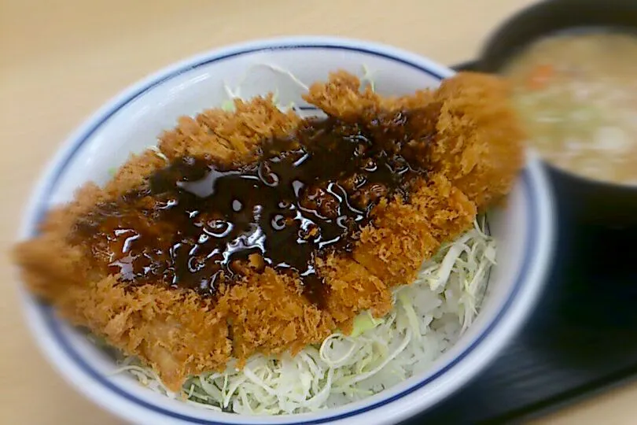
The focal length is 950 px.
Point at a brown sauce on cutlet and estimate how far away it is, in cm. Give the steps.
Location: (262, 204)
Edges: (95, 257), (425, 150)
Span in pixels = √((425 − 95)² + (257 − 150)²) = 347 px
Physical span ≈ 11.5 cm
Depth = focal length × physical span ÷ span in pixels = 950 × 11.5 ÷ 347 = 31.5 cm
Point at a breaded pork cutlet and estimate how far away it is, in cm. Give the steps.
Location: (274, 221)
Edges: (46, 300), (518, 134)
Span in pixels = √((518 − 46)² + (300 − 134)²) = 500 px
Physical span ≈ 16.5 cm
Depth = focal length × physical span ÷ span in pixels = 950 × 16.5 ÷ 500 = 31.4 cm
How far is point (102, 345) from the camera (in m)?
0.30
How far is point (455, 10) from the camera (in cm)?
44.5
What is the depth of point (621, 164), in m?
0.35
